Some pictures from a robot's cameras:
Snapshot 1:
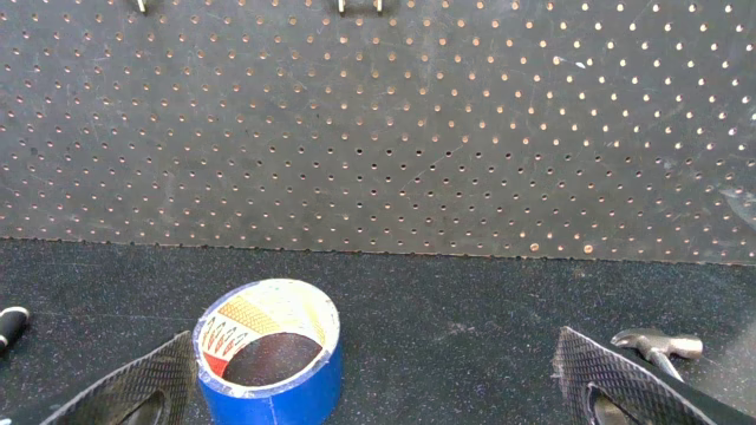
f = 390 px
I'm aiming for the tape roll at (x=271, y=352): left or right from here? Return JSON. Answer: {"answer": "left"}
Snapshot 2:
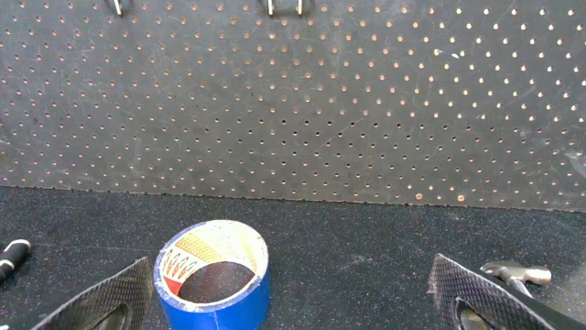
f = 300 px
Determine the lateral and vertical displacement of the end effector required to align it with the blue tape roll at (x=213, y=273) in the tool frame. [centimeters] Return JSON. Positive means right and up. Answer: {"right_cm": -7.6, "up_cm": -14.9}
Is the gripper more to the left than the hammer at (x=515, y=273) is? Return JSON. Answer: {"answer": true}
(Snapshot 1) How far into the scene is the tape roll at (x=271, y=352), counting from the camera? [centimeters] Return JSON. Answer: {"answer_cm": 27.9}
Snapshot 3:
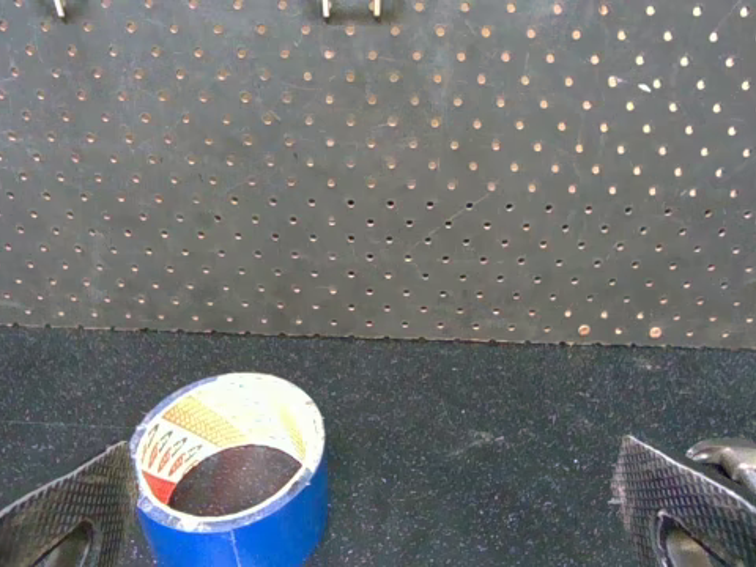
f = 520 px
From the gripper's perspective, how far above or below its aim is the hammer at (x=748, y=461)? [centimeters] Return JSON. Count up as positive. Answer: {"up_cm": -13.4}
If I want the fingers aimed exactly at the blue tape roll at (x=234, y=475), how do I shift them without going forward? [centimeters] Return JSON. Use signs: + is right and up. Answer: {"right_cm": -7.9, "up_cm": -14.6}
